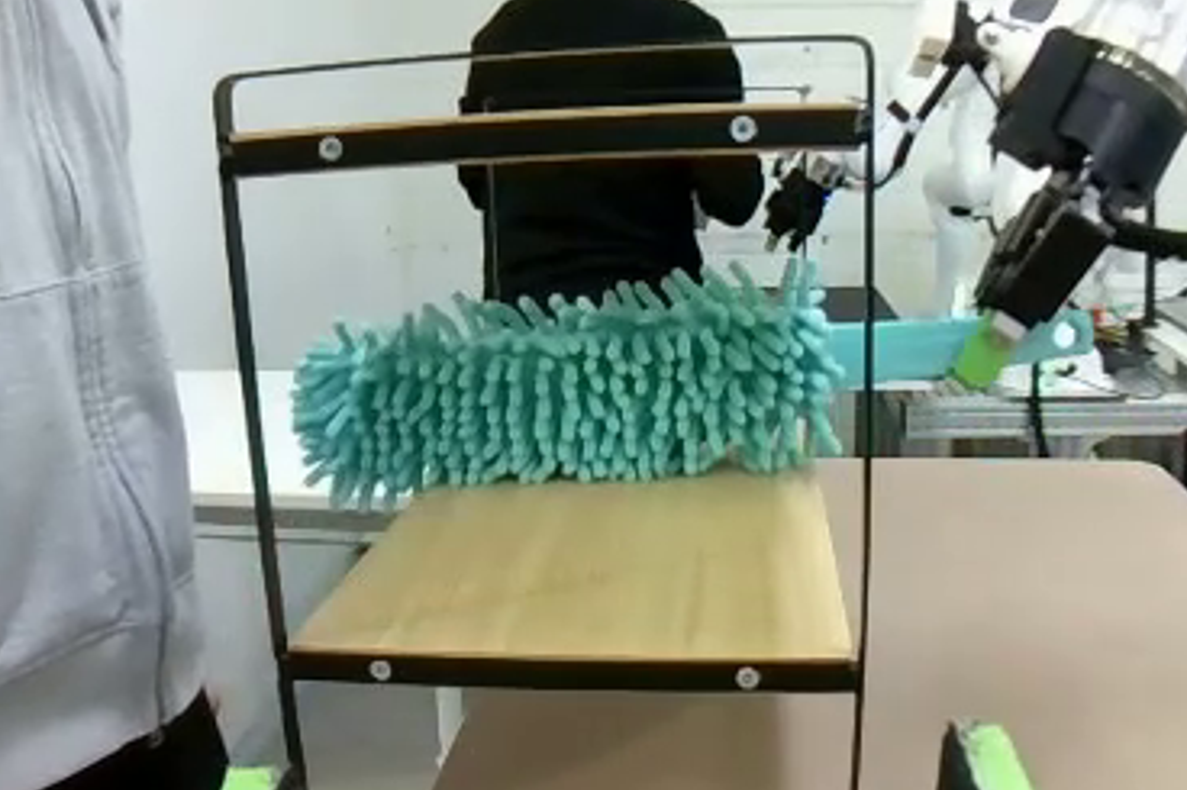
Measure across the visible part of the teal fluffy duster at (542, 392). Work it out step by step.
Actual size: about 28.3 cm
Edges: (298, 418), (837, 361)
Apparent size = sqrt((837 - 298)^2 + (418 - 361)^2) = 542 px
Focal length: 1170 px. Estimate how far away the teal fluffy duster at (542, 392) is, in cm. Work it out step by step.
Depth = focal length * actual size / apparent size = 1170 * 28.3 / 542 = 61.1 cm
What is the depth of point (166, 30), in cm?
216.0
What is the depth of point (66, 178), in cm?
59.8
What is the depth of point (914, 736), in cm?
62.2
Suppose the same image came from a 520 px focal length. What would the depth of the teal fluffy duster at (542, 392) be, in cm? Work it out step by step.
Depth = focal length * actual size / apparent size = 520 * 28.3 / 542 = 27.2 cm
